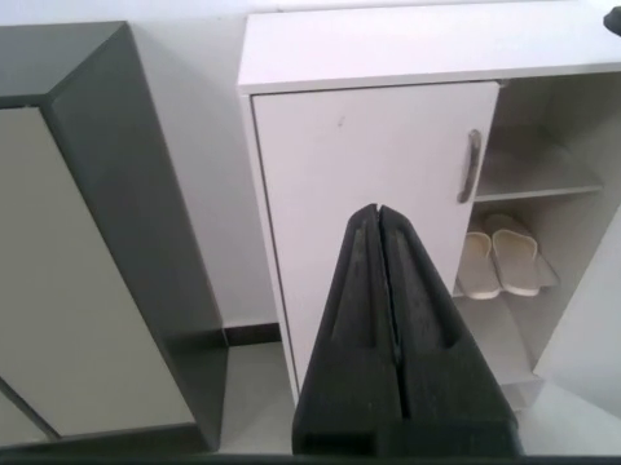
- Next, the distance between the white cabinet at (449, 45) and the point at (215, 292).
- 65.4 cm
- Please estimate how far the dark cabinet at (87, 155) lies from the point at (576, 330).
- 70.8 cm
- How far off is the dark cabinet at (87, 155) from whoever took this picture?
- 42.3 cm
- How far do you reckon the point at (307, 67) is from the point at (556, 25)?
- 30.4 cm
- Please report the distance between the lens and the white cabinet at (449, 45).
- 41.9 cm
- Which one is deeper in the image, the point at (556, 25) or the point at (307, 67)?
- the point at (556, 25)
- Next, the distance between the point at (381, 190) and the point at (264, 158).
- 12.4 cm
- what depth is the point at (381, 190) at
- 43.8 cm
